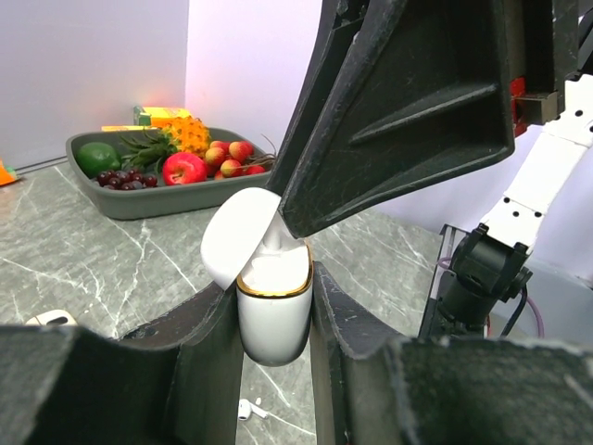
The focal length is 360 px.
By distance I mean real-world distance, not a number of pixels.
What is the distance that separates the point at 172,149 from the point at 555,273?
0.781 m

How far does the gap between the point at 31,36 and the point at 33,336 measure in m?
0.783

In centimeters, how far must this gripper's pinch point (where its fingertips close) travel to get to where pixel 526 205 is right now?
38.7

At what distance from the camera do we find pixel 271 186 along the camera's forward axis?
13.6 centimetres

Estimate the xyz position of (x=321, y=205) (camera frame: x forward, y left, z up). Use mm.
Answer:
(125, -9, 7)

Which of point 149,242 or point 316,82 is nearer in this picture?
point 316,82

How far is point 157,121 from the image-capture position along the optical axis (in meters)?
0.823

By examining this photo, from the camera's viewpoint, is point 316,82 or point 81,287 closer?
point 316,82

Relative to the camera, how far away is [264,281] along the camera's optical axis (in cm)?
9.9

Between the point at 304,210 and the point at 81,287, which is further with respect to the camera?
the point at 81,287

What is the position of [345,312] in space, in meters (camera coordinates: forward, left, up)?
(0.091, -0.013, -0.022)

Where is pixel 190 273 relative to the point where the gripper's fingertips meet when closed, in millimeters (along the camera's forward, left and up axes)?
(360, 141, -50)

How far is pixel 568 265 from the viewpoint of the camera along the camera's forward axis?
709 millimetres

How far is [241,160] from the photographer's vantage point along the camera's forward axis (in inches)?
27.98

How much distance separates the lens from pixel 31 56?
62.0 cm

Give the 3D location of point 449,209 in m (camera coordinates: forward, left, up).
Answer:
(0.771, -0.330, 0.032)

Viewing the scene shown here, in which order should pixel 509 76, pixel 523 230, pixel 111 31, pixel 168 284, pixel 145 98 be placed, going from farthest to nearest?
pixel 145 98, pixel 111 31, pixel 168 284, pixel 523 230, pixel 509 76

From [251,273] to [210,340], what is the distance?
2.5 cm

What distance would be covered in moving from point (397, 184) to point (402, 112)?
0.081 ft

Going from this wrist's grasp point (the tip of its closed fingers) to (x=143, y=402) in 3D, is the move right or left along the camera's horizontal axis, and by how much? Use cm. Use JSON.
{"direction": "left", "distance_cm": 1.6}

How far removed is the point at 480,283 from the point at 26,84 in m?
0.799

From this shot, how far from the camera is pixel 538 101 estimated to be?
11.1 centimetres

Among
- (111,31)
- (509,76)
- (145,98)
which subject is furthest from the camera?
(145,98)

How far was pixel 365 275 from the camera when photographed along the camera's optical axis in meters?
0.580

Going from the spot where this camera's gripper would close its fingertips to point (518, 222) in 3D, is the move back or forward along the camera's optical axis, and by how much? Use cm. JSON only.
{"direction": "forward", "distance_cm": 27.4}

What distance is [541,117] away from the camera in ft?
0.372

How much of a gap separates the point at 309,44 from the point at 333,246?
0.427 m
